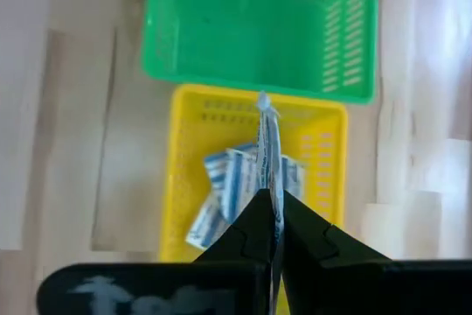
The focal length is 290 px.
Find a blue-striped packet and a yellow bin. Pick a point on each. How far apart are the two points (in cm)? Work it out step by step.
Blue-striped packet: at (211, 226), depth ≈ 21.2 cm
Yellow bin: at (214, 112), depth ≈ 20.0 cm
Difference across the image ≈ 8.3 cm
Depth difference = 21.2 − 20.0 = 1.2 cm
Straight-line distance = √(difference across the image² + depth difference²) = √(8.3² + 1.2²) = 8.4 cm
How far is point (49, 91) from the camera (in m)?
0.199
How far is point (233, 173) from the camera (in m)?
0.209
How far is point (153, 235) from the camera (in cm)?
21.3
